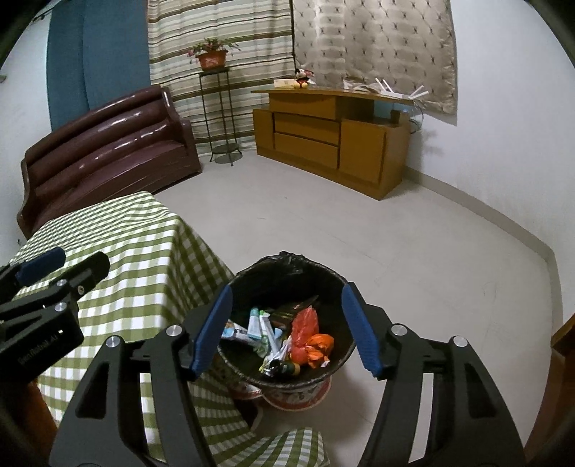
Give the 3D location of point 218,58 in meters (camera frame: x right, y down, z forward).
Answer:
(-0.561, -1.379, 1.302)

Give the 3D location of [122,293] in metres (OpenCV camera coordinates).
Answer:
(-0.173, 0.064, 0.176)

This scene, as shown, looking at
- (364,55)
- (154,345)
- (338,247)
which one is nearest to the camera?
(154,345)

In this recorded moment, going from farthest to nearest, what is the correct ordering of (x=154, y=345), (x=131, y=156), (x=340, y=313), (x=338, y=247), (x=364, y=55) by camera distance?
1. (x=131, y=156)
2. (x=364, y=55)
3. (x=338, y=247)
4. (x=340, y=313)
5. (x=154, y=345)

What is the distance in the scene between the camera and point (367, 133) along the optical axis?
108.7 centimetres

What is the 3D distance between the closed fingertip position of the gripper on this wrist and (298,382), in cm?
15.7

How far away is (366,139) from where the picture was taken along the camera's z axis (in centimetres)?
111.2

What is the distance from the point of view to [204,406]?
0.196m

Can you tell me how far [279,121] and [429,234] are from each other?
1.306 m

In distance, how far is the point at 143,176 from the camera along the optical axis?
1420mm

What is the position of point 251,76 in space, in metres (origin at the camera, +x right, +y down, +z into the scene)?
(-0.349, -1.455, 1.686)

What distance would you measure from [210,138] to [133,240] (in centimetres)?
196.2

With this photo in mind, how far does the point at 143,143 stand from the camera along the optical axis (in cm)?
156.7

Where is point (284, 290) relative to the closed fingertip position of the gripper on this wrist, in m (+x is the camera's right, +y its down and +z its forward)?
(-0.008, 0.060, 0.229)

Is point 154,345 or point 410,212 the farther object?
point 410,212

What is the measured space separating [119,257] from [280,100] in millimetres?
1531

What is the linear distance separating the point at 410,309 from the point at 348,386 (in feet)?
1.245

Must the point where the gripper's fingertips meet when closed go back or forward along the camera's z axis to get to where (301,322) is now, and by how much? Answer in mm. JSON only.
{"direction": "forward", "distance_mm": 173}

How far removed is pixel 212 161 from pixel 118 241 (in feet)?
6.303

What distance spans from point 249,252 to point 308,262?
70.3 centimetres

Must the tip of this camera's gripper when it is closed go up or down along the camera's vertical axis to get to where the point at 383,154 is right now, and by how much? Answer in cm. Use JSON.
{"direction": "up", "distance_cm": 45.9}

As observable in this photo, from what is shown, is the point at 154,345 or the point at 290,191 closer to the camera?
the point at 154,345

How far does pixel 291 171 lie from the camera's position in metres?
1.656

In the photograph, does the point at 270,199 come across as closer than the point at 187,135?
Yes

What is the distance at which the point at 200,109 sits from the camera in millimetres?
1790

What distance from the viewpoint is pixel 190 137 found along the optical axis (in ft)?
5.102

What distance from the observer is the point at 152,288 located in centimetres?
18.6
